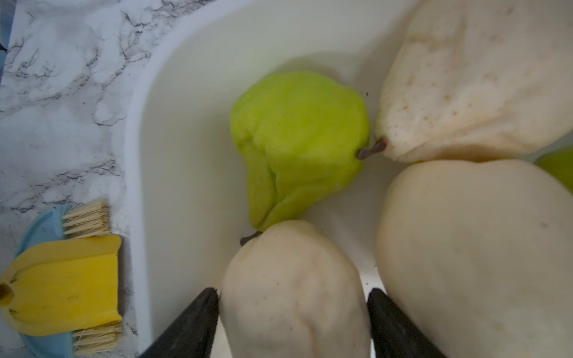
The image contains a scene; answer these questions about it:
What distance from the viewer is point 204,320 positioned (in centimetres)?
7.7

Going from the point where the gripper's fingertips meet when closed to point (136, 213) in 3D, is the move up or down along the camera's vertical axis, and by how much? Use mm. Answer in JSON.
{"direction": "up", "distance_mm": 38}

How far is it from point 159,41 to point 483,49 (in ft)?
0.710

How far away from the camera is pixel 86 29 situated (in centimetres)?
18.7

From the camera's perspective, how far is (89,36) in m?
0.186

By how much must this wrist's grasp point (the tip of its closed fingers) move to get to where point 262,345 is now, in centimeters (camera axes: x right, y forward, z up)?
(-0.9, -2.6, -0.3)

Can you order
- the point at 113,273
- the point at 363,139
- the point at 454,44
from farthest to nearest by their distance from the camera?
the point at 113,273 > the point at 363,139 > the point at 454,44

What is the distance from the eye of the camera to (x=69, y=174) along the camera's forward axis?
177 millimetres

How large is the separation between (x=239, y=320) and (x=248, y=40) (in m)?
0.104

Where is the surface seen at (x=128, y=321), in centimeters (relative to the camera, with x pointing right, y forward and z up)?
(-12.5, 15.5, -10.1)

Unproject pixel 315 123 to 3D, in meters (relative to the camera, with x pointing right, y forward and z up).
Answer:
(0.011, 0.085, 0.023)

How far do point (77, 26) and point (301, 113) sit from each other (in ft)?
0.836

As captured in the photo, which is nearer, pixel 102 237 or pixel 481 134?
pixel 481 134

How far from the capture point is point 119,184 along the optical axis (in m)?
0.166

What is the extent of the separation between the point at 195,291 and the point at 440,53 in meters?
0.139

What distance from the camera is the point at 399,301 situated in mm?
76

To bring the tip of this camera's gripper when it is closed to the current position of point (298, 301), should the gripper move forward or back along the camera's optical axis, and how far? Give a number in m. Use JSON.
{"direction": "back", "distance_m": 0.023}

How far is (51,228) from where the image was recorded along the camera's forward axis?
0.168 metres

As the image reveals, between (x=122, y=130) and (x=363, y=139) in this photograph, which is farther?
(x=122, y=130)

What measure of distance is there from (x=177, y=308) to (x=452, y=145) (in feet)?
0.427

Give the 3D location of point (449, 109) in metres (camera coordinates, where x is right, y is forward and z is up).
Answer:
(0.054, 0.067, 0.023)

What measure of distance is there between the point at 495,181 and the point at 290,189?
2.90 inches

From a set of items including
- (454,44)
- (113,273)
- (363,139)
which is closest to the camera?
(454,44)

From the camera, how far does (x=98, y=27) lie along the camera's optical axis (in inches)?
7.27

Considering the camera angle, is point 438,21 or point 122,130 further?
point 122,130

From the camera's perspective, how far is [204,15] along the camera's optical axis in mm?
77

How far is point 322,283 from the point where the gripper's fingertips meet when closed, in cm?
2.7
